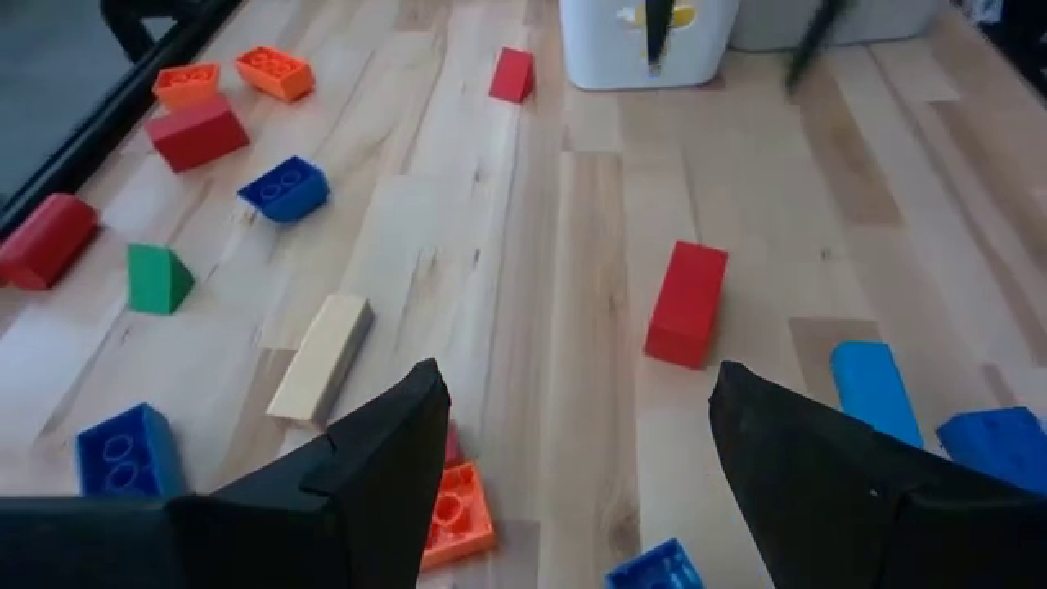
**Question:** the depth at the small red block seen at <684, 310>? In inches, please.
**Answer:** 10.4 inches

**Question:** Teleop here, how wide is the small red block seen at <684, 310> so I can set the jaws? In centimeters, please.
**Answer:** 2.8 centimeters

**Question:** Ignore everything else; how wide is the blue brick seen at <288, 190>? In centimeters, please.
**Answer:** 4.7 centimeters

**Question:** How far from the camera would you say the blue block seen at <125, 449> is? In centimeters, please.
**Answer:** 24.5 centimeters

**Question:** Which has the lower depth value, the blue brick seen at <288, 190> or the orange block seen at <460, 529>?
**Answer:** the orange block

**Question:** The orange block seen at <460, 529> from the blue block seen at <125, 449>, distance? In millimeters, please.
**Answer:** 165 millimeters

